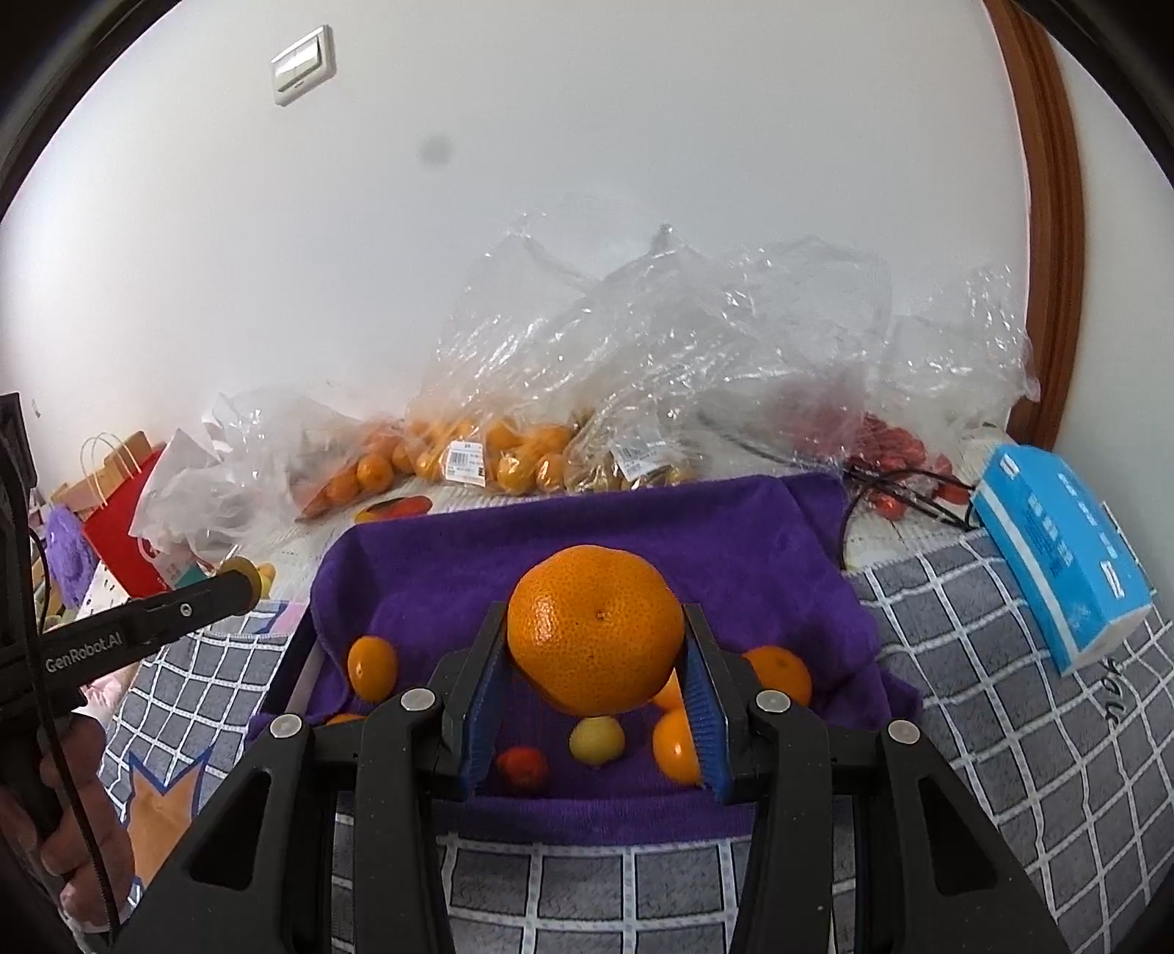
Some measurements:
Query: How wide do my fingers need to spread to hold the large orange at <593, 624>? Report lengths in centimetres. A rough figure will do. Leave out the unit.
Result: 4
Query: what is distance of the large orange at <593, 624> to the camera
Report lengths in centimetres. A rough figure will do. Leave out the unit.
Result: 10
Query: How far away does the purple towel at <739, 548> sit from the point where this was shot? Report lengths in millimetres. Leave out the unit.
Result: 284
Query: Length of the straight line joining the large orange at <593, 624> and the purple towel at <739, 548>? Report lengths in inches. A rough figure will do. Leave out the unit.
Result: 8
